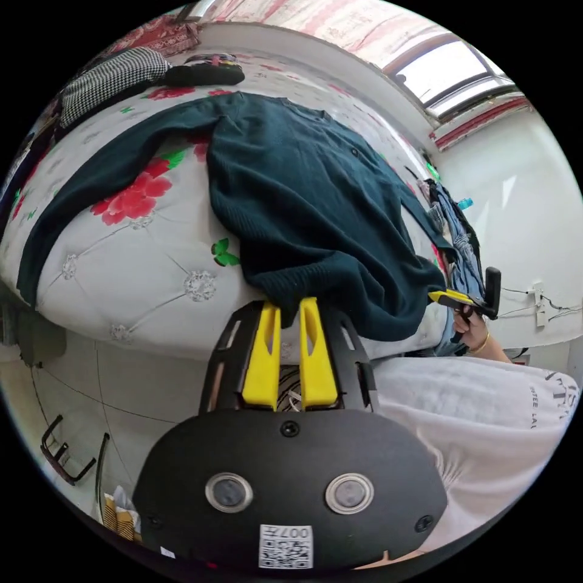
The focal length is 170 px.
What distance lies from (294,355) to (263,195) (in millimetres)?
198

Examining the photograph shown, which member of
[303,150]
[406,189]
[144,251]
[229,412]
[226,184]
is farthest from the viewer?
[406,189]

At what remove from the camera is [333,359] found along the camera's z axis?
7.6cm

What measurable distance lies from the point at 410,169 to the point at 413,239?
580 mm

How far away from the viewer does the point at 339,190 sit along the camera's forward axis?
0.260 meters

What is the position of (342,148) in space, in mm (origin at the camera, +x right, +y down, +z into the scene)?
(119, -351, 308)

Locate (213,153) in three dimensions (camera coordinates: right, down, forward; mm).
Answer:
(-109, -193, 170)

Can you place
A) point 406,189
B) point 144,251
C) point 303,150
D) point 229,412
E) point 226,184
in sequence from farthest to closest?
point 406,189 > point 303,150 > point 226,184 > point 144,251 > point 229,412

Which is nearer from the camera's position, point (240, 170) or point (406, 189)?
point (240, 170)

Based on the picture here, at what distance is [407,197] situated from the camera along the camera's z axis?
43.6 centimetres

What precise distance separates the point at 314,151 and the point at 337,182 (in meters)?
0.078

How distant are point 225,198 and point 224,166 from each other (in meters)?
0.050

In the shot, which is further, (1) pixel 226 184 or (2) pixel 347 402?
(1) pixel 226 184

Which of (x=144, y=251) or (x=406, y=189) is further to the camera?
(x=406, y=189)

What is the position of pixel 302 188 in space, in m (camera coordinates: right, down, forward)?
(0.013, -0.150, 0.214)

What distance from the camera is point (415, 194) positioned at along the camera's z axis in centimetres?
51.5

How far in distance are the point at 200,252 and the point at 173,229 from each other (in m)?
0.043

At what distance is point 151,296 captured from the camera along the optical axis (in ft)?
0.438

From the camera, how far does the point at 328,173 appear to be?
0.256m

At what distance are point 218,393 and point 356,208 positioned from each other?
12.67 inches

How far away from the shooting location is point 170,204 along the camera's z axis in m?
0.152

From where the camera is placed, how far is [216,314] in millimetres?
158

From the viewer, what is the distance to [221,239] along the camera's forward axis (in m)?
0.170
